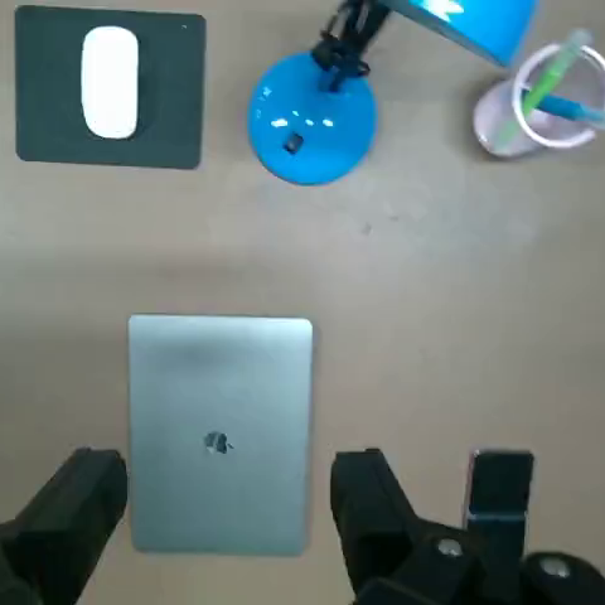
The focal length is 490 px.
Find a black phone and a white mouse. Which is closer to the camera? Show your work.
Black phone: pixel (503, 485), depth: about 58.7 cm
White mouse: pixel (110, 82), depth: about 50.6 cm
Compare the depths: 50.6 < 58.7
Closer to the camera: white mouse
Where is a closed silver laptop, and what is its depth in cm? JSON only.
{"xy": [221, 415], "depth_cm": 57.8}
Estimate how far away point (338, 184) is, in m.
0.542
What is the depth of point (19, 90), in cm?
53.3
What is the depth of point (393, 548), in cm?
9.6
